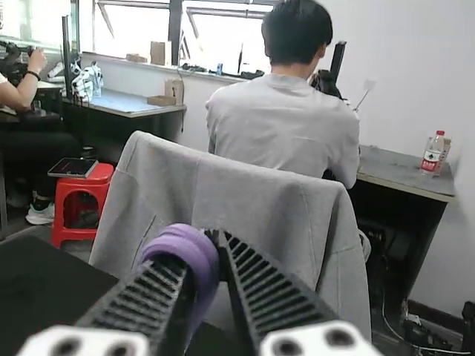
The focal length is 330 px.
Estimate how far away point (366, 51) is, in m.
1.72
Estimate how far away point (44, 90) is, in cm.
207.9
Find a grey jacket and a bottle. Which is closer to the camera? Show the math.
Grey jacket: pixel (295, 216), depth ≈ 60.6 cm
Bottle: pixel (434, 148), depth ≈ 153.0 cm
Depths: 60.6 < 153.0
Closer to the camera: grey jacket
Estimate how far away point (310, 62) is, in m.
0.94
